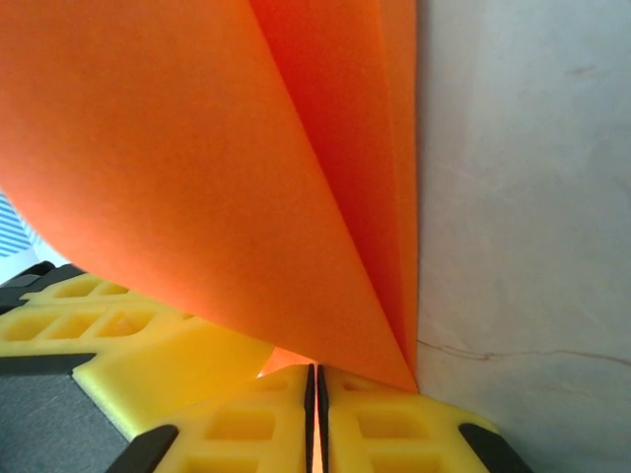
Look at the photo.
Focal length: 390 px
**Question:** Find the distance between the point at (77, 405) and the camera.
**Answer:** 7.4 centimetres

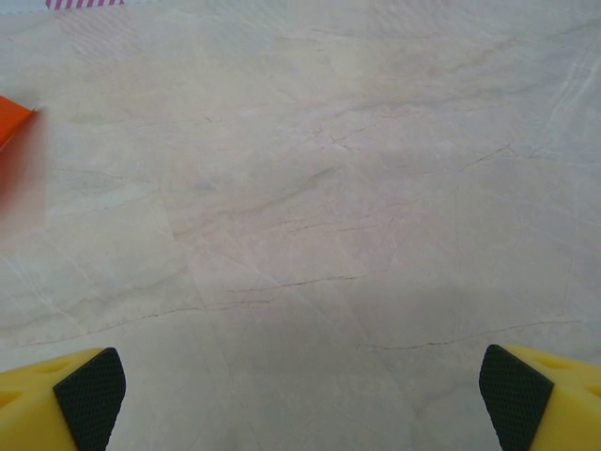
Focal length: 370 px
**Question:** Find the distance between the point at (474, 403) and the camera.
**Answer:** 13.5 centimetres

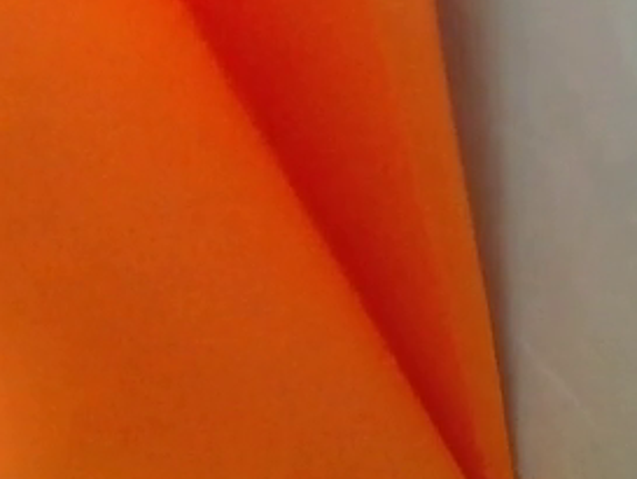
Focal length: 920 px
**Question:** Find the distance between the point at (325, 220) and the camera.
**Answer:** 7.1 centimetres

